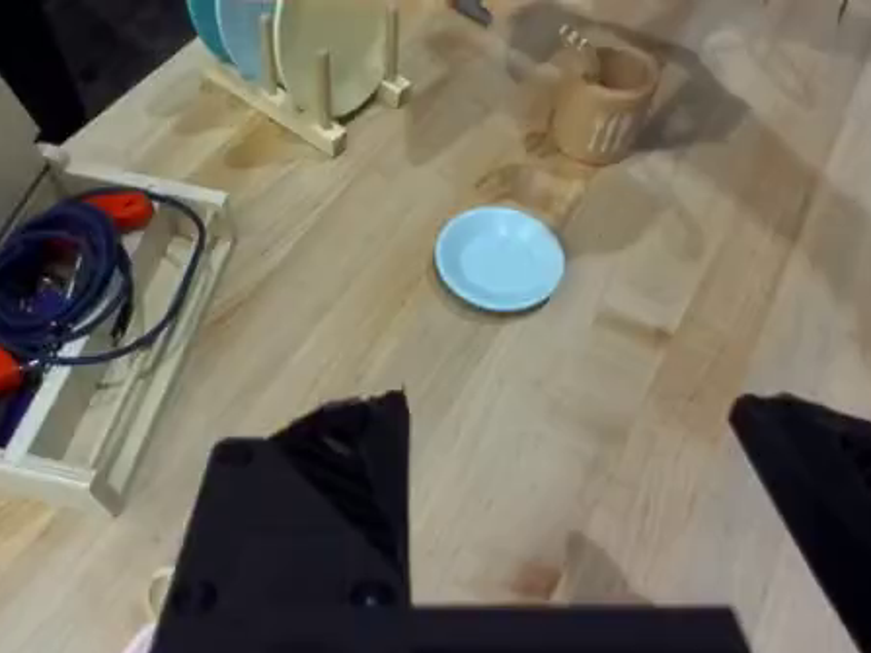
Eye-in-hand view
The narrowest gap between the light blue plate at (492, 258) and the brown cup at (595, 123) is 7.4 cm.
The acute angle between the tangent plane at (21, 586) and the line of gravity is 90 deg.
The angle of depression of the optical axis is 56 deg.
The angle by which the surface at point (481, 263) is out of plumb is 88 deg.
